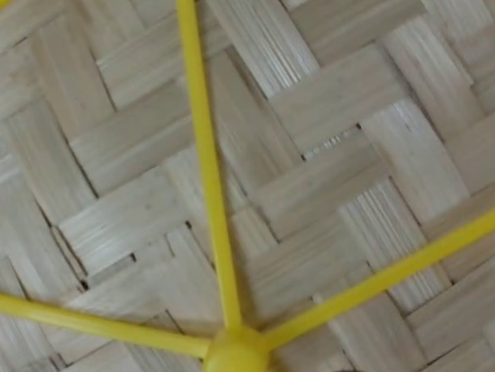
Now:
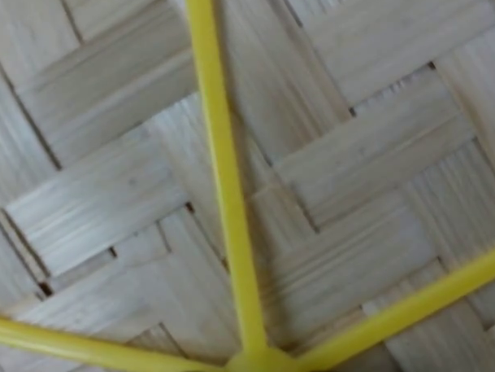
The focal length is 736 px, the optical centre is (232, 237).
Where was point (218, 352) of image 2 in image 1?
moved
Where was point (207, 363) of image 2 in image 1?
moved
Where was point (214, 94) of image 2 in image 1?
moved
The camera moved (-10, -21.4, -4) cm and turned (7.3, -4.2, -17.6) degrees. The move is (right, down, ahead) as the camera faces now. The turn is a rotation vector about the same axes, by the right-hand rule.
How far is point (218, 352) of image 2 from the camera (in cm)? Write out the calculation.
Match in image 1: it moved, so can't triangulate
Depth ~ 12.9 cm
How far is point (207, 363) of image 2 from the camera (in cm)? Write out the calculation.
Match in image 1: it moved, so can't triangulate
Depth ~ 12.9 cm
